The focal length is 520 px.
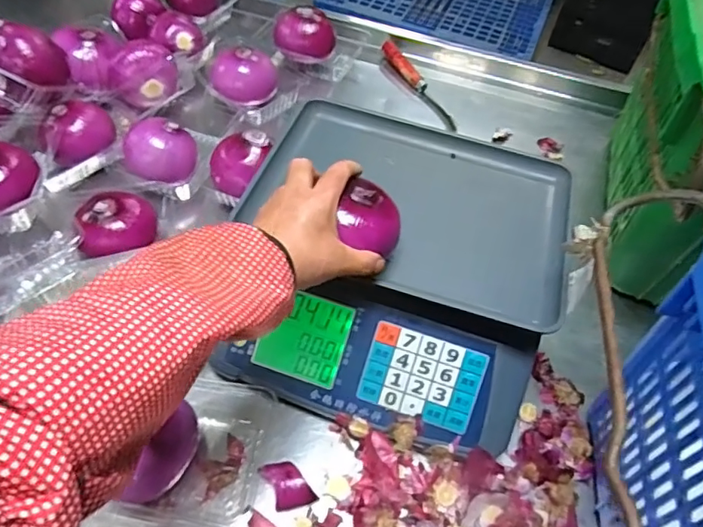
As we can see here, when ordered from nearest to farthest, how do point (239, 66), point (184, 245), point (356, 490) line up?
point (184, 245) < point (356, 490) < point (239, 66)

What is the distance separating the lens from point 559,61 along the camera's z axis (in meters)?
2.220

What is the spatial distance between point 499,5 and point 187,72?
177.2 centimetres

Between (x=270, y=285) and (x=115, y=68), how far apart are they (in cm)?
56.1

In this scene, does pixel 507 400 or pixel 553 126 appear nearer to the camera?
pixel 507 400

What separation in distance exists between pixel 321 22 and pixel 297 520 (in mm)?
745

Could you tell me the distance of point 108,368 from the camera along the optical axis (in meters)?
0.234

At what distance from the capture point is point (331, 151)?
1.932ft

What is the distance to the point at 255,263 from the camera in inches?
13.68

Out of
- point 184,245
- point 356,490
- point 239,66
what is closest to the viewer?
point 184,245

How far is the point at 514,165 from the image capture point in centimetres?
59.7

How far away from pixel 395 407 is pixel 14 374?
0.361 metres

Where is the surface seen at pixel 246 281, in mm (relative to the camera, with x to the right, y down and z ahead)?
(-68, 12, 336)

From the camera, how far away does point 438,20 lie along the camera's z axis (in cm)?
209.3

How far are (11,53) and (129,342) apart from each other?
1.959ft

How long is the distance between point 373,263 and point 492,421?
19.6cm

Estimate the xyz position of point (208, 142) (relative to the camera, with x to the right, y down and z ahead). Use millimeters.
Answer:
(-203, -172, 739)

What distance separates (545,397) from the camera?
567 mm

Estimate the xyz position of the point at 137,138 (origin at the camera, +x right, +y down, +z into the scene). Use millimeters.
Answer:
(-274, -161, 667)

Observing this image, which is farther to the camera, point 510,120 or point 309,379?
point 510,120

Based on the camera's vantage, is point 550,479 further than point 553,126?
No

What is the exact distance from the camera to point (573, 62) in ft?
7.321

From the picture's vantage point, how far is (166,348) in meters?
0.257
